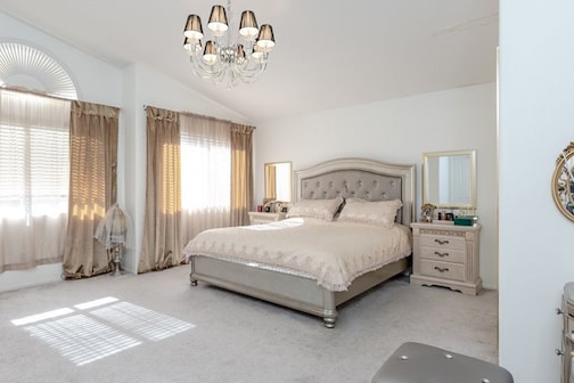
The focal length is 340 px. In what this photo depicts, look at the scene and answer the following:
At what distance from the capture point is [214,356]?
2470mm

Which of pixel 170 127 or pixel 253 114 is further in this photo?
pixel 253 114

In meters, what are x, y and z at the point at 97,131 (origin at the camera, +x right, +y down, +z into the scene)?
(-2.60, -0.82, 4.57)

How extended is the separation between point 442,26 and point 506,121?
176 cm

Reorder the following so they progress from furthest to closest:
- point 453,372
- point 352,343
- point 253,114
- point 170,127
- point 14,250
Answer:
point 253,114, point 170,127, point 14,250, point 352,343, point 453,372

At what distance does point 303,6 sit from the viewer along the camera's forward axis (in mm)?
3173

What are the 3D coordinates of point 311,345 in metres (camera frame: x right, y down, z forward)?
(0.19, 1.19, 2.66)

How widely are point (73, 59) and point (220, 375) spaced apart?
440cm

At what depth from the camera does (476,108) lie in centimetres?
427

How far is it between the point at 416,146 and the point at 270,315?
303 centimetres

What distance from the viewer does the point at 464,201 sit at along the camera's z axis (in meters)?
4.41

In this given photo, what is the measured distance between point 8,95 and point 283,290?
151 inches

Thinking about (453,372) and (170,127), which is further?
(170,127)

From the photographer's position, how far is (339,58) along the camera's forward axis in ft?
13.2

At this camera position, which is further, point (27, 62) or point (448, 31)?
point (27, 62)

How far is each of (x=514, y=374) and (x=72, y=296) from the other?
4051 millimetres

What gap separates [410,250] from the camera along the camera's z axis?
4.44 metres

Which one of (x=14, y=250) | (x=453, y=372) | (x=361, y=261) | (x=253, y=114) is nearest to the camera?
(x=453, y=372)

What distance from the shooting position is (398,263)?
14.0ft

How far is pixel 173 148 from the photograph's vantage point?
200 inches

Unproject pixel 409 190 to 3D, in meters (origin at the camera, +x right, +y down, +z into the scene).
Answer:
(1.66, -0.01, 4.73)

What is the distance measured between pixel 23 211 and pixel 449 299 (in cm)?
501

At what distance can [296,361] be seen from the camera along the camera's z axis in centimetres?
241
